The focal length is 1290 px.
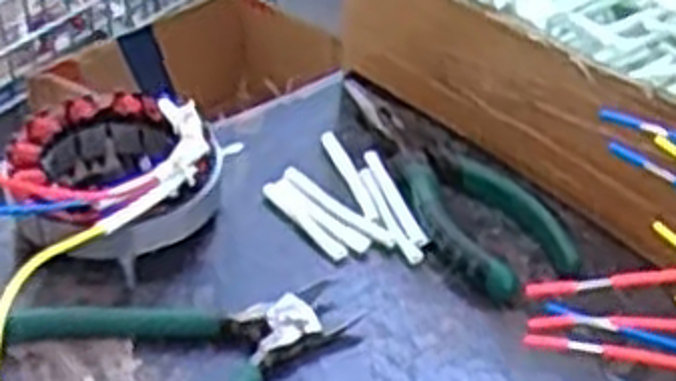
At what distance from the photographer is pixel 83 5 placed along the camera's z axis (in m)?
1.272

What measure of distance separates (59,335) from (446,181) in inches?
7.03

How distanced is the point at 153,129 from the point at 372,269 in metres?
0.117

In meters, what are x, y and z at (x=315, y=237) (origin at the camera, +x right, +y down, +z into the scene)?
(-0.009, 0.020, 0.555)

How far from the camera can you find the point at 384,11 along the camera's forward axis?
2.016 feet

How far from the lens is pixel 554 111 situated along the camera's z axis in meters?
0.547

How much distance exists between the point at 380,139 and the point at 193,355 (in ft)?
0.505

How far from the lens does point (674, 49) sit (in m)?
0.609

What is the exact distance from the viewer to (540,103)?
0.551m

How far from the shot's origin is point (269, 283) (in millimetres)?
521

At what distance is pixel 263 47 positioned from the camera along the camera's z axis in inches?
50.57

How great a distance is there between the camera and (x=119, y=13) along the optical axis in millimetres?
1298

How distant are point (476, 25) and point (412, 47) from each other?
0.066 meters

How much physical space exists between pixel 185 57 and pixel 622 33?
0.693m

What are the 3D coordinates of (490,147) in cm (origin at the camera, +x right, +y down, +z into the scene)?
(7.1, -2.0, 59.6)

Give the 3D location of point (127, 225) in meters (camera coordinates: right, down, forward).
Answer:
(-0.082, 0.014, 0.518)

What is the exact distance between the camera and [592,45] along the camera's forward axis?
2.036 feet

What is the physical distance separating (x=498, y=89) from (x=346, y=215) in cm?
8.8
